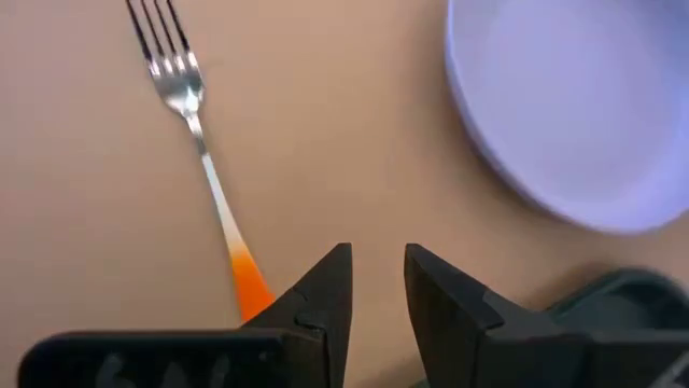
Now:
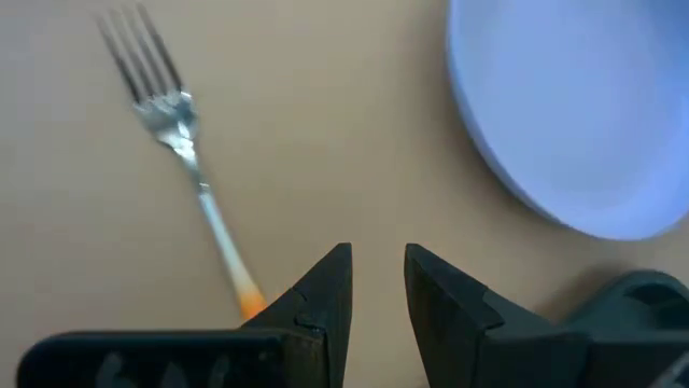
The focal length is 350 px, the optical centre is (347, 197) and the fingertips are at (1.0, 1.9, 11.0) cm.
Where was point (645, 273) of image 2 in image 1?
[638, 271]
